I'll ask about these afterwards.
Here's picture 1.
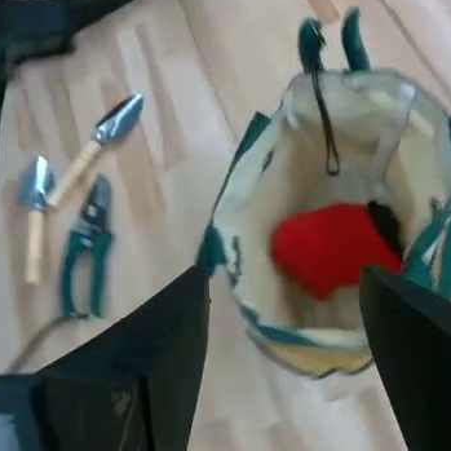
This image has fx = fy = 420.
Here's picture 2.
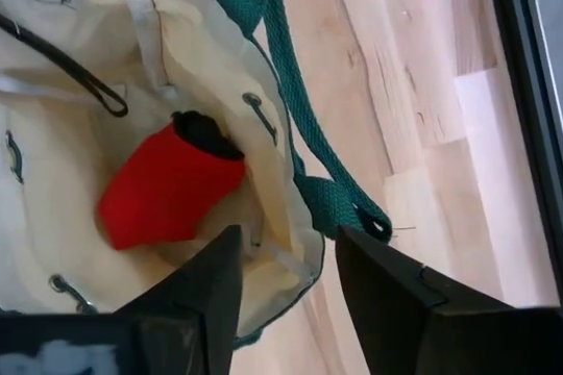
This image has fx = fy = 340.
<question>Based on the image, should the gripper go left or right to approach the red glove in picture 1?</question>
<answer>right</answer>
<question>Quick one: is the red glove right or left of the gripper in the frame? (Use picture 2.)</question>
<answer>left</answer>
